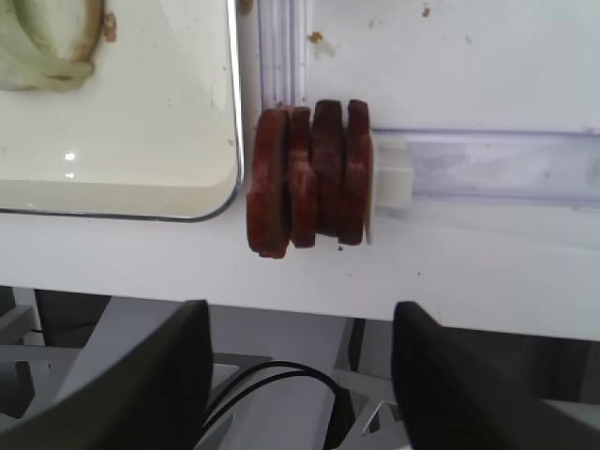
farther from lens, the point at (526,408) or the point at (460,63)	The point at (460,63)
the point at (151,397) observed depth	8 cm
camera range gap the point at (47,307) over the point at (77,271)	91 cm
the point at (165,47) z distance from camera	22 cm
depth to the point at (213,219)	25 cm
the point at (47,307)–the point at (526,408) distance	133 cm
line length the point at (151,397) to the point at (460,63)	19 cm
